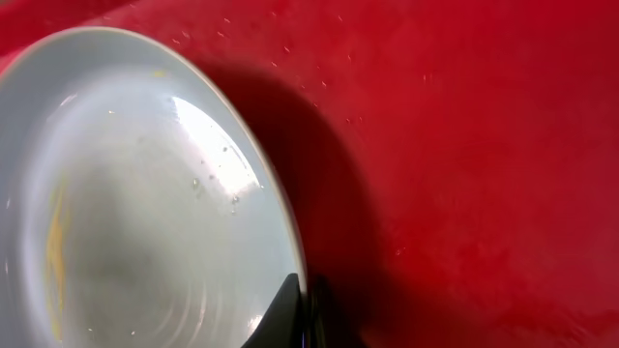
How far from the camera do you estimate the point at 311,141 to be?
0.360 ft

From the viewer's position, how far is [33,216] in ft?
0.488

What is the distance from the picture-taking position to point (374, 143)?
0.332 ft

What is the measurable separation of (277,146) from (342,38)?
0.143 feet

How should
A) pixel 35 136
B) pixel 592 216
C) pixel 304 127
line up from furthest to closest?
pixel 35 136, pixel 304 127, pixel 592 216

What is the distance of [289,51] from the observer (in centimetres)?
11.4

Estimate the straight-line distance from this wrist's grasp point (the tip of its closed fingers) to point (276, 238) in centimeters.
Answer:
1.8

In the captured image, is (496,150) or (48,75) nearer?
(496,150)

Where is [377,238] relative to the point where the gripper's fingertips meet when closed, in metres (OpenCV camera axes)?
(0.023, -0.014, 0.005)

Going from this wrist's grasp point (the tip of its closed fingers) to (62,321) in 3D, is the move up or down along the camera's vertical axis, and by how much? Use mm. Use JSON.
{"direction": "down", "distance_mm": 34}

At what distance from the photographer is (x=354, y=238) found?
10.3 centimetres

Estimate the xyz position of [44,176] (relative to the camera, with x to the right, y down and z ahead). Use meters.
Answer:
(-0.122, 0.002, 0.144)

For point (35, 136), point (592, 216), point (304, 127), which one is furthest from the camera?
point (35, 136)

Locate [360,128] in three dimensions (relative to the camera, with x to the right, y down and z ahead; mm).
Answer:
(18, -15, 103)

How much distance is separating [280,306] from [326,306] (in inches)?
0.40

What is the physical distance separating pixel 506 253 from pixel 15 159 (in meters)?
0.204

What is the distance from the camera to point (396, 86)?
99mm

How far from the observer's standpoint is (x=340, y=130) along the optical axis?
4.16 inches

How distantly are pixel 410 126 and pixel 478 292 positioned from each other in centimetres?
5.2

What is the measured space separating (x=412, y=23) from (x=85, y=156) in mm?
139

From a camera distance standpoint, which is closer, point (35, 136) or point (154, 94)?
point (154, 94)

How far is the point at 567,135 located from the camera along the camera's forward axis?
3.21 inches

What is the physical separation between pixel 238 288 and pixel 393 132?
0.244ft

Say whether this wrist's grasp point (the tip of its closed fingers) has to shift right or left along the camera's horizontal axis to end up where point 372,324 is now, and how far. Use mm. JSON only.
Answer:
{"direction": "right", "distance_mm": 21}

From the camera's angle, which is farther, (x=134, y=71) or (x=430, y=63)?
(x=134, y=71)

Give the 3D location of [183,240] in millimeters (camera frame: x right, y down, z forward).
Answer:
(-46, 25, 117)

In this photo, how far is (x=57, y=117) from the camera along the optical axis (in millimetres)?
138
